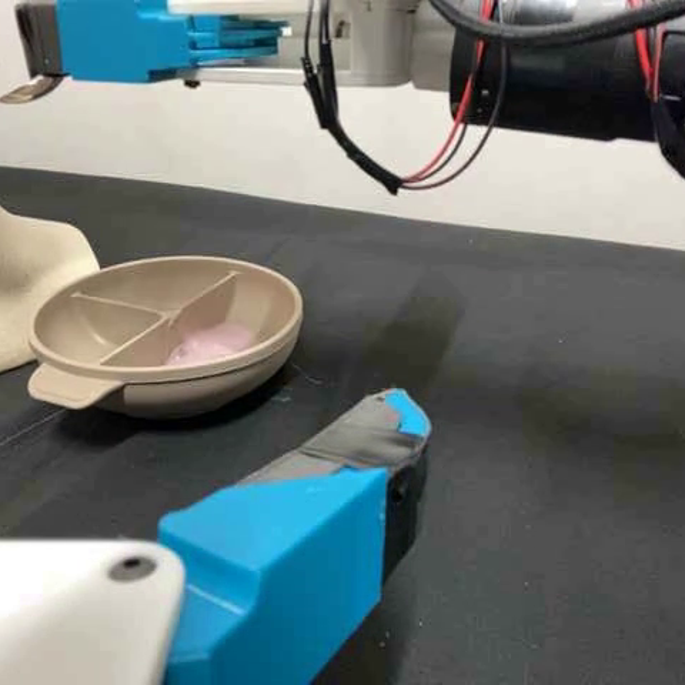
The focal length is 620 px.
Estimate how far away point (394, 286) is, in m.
0.535
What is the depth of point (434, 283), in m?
0.539
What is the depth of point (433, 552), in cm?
30.2
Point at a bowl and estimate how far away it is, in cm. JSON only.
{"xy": [73, 344], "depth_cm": 42.3}
